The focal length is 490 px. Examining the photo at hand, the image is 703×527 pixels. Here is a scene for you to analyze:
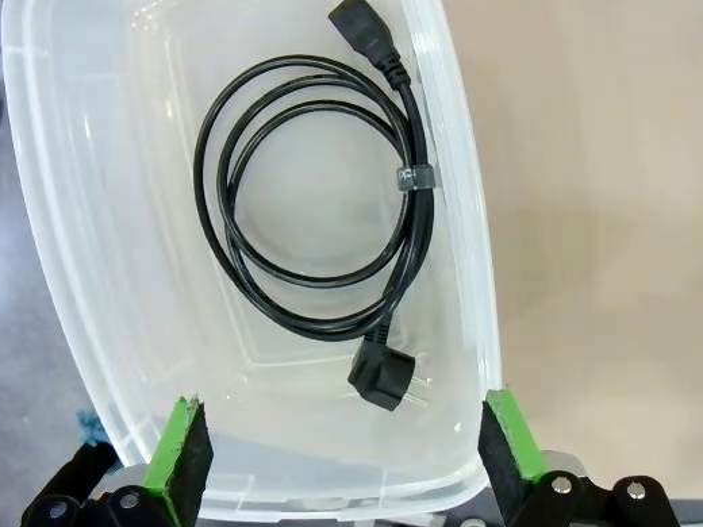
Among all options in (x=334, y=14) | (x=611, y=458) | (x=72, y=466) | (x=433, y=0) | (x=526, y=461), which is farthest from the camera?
(x=72, y=466)

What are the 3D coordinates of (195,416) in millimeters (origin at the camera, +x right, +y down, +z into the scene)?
(-43, 42, 126)

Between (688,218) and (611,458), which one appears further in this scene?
(611,458)

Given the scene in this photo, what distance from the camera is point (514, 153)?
286mm

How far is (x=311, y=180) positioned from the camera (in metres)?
0.300

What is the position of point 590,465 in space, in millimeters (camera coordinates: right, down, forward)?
(190, 159, 335)

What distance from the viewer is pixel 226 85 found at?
292mm

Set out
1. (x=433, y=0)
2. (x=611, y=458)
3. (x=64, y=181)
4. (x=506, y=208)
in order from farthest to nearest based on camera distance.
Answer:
(x=611, y=458)
(x=506, y=208)
(x=64, y=181)
(x=433, y=0)

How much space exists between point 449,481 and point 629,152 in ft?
0.745

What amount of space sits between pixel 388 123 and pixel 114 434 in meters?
0.239

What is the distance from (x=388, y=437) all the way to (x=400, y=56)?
23.3cm

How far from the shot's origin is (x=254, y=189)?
12.02 inches

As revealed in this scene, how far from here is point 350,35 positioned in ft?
0.828

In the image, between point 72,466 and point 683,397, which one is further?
point 72,466

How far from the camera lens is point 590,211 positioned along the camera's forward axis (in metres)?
0.288

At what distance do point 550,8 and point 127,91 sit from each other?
27.3 cm

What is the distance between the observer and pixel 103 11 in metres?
0.245

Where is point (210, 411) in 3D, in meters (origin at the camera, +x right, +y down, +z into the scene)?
(-0.098, 0.103, 0.321)

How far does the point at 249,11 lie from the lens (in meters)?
0.277

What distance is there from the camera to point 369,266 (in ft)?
0.944

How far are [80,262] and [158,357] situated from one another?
0.083 meters

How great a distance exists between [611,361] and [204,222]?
0.291m

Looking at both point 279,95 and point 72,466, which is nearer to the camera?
point 279,95
